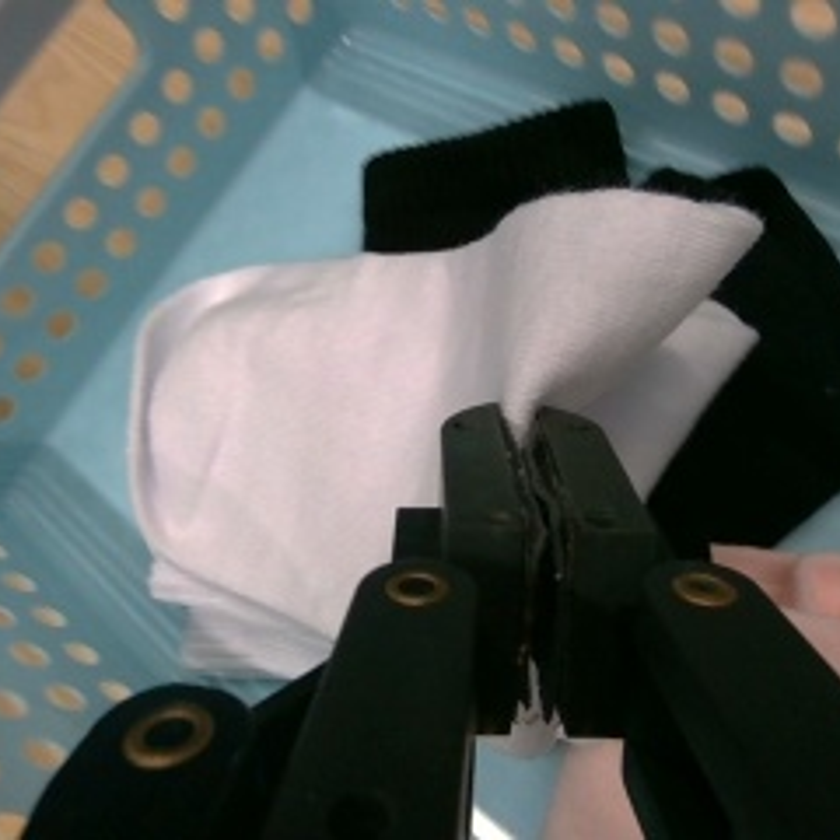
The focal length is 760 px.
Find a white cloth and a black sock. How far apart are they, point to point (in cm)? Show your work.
White cloth: pixel (309, 358), depth ≈ 17.6 cm
Black sock: pixel (446, 183), depth ≈ 19.5 cm
Difference across the image ≈ 5.6 cm
Depth difference = 19.5 - 17.6 = 1.9 cm
Distance = sqrt(difference across the image^2 + depth difference^2) = sqrt(5.6^2 + 1.9^2) = 5.9 cm
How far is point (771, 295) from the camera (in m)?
0.152
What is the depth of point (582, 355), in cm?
11.7
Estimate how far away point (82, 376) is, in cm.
23.3
